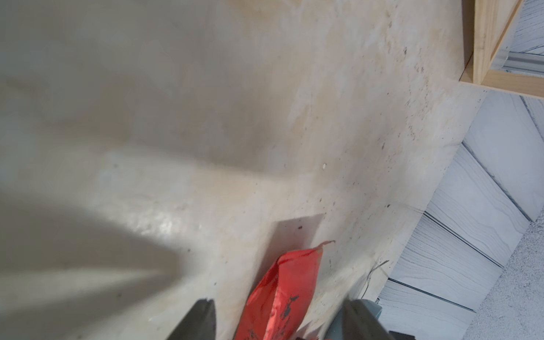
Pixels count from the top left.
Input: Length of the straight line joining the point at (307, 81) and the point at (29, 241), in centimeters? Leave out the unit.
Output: 9.9
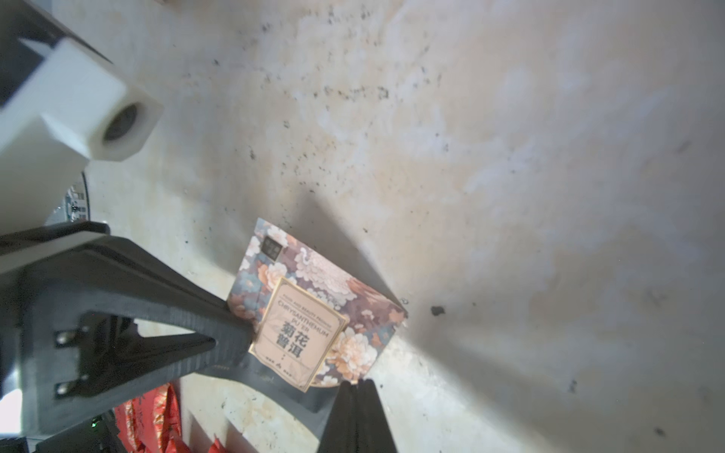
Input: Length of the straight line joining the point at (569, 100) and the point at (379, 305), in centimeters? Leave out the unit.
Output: 9.1
